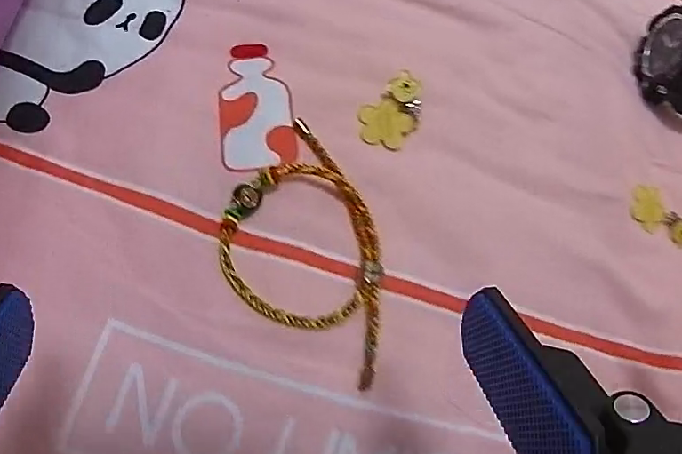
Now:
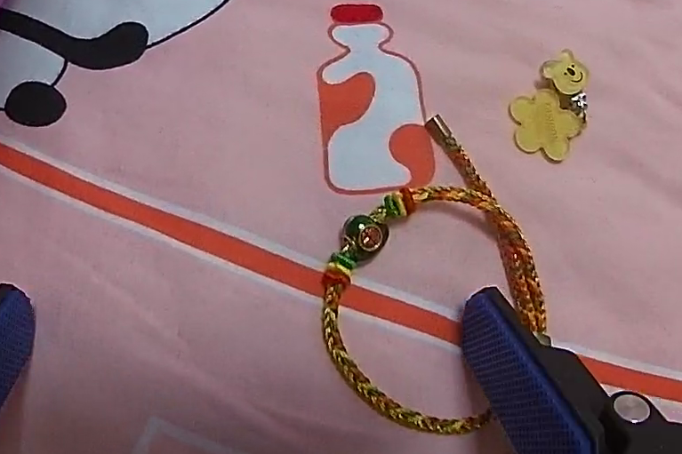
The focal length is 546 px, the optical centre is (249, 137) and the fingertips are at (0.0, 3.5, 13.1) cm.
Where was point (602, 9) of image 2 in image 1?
[447, 36]
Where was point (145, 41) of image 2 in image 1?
[103, 73]
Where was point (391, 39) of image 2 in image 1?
[272, 68]
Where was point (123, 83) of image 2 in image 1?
[88, 103]
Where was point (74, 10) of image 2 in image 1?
[52, 50]
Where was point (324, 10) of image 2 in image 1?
[226, 49]
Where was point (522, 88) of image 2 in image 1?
[369, 99]
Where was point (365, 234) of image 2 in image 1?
[247, 196]
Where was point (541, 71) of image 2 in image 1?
[385, 86]
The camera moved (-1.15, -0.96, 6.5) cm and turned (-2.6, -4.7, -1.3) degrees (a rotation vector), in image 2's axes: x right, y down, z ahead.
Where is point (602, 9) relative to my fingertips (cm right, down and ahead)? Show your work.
Same point in image 1: (447, 36)
Lens distortion: too large to triangulate
Estimated depth ≈ 15.1 cm
Right of the camera ≈ 11.8 cm
Down from the camera ≈ -4.3 cm
From the fingertips = (right, down, depth) − fingertips = (11.8, -4.3, 15.1) − (0.0, 3.5, 13.1) = (11.8, -7.8, 2.0) cm
Would closing now pinch that exact spot? no
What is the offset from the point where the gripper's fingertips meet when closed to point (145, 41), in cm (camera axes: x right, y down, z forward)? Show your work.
Same point in image 1: (103, 73)
Lens distortion: small
With the camera's turn undone = (103, 73) rotated by (2.6, 4.7, 1.3) degrees = (151, 46)
Parallax in x = 151 − 145 = 6 px, too small to triangulate
Estimated depth ≈ 14.1 cm
Right of the camera ≈ -2.8 cm
Down from the camera ≈ -2.6 cm
From the fingertips = (right, down, depth) − fingertips = (-2.8, -2.6, 14.1) − (0.0, 3.5, 13.1) = (-2.8, -6.1, 1.0) cm
Would closing now pinch that exact spot? no
